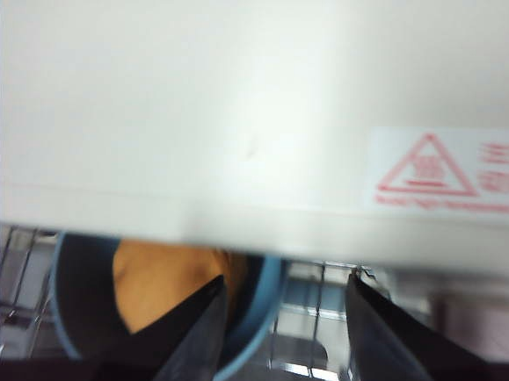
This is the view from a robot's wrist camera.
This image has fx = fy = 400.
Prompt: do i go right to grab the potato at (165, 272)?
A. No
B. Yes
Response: A

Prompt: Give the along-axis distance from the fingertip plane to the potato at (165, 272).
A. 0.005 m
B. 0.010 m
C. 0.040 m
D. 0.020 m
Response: C

